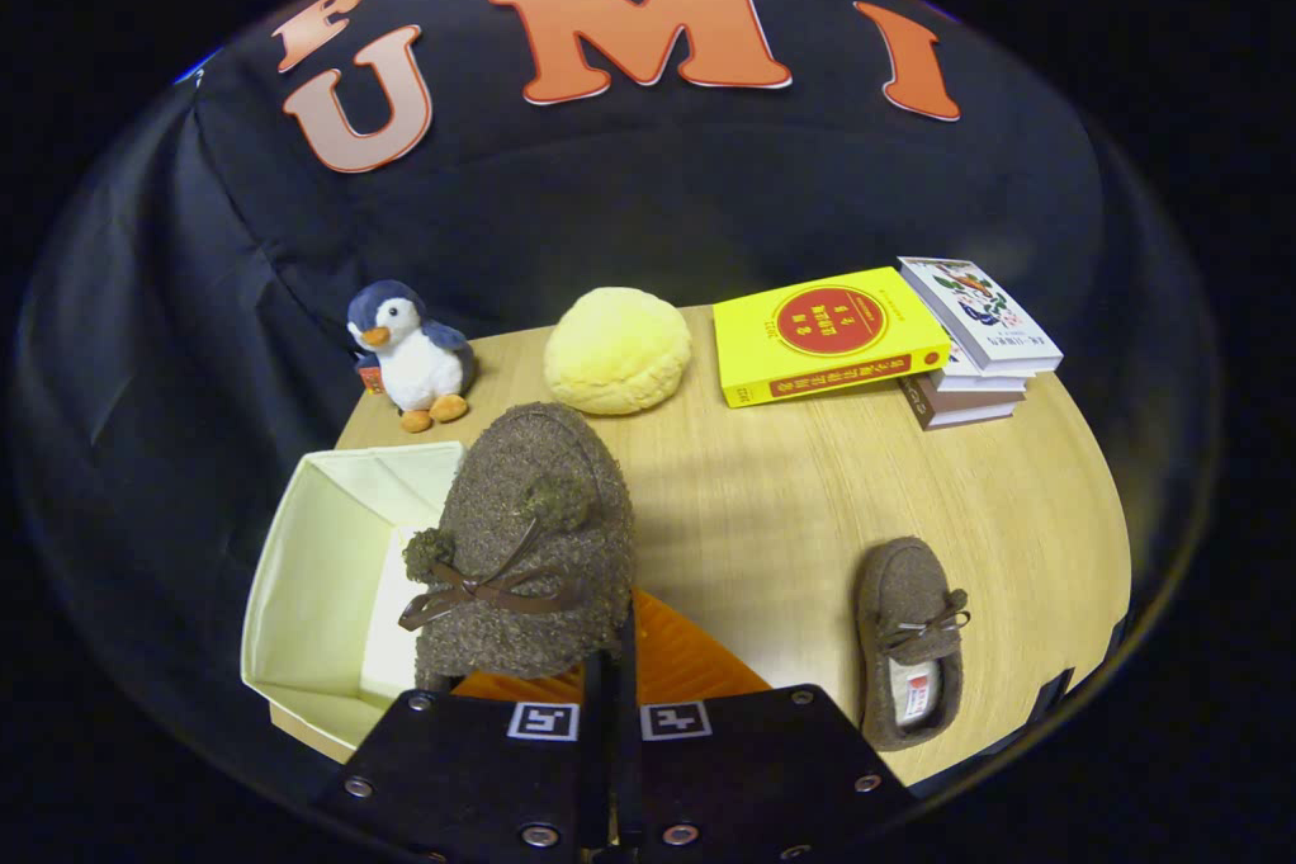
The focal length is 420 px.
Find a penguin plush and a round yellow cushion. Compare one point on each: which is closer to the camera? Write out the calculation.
Penguin plush: at (410, 354), depth ≈ 47.8 cm
Round yellow cushion: at (618, 348), depth ≈ 41.3 cm
Comparison: 41.3 < 47.8
Closer to the camera: round yellow cushion
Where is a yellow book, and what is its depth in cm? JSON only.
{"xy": [823, 334], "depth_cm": 41.9}
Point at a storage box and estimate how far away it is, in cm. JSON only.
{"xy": [322, 585], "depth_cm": 28.9}
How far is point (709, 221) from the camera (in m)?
0.527
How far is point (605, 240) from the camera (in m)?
0.582
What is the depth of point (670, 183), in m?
0.485
